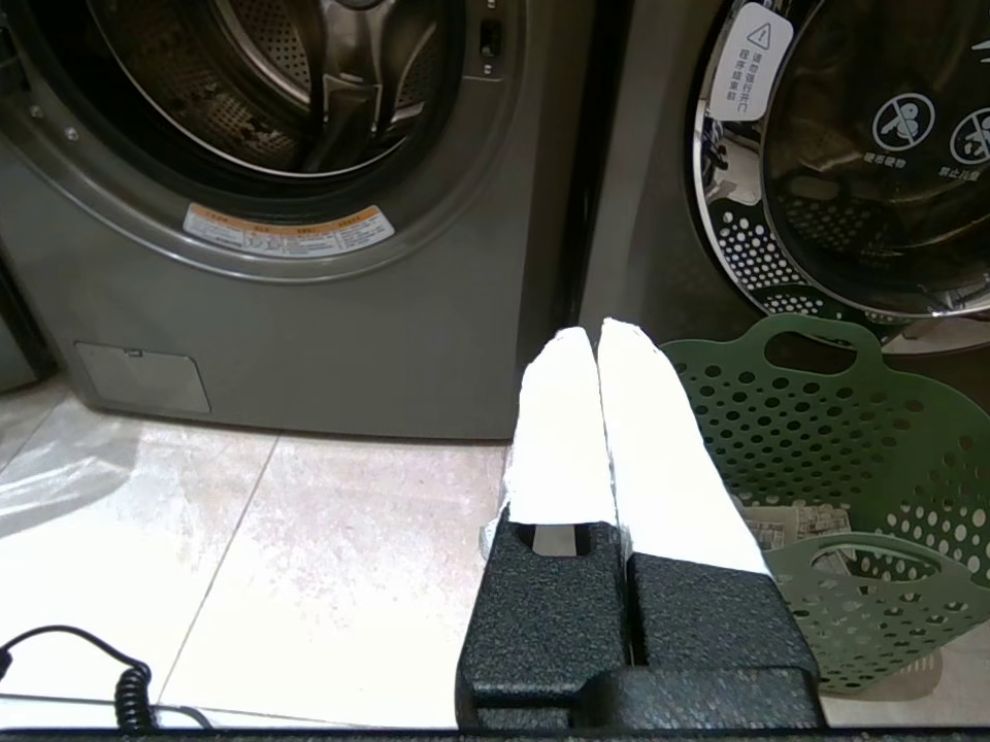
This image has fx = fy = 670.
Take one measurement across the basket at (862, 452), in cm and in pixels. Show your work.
Real size ≈ 36.6 cm
Endpoints: (795, 314), (952, 639)
Size in pixels = sqrt((952 - 795)^2 + (639 - 314)^2) = 361 px
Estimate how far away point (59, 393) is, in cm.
101.0
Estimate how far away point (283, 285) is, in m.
0.807
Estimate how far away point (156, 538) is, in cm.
86.1
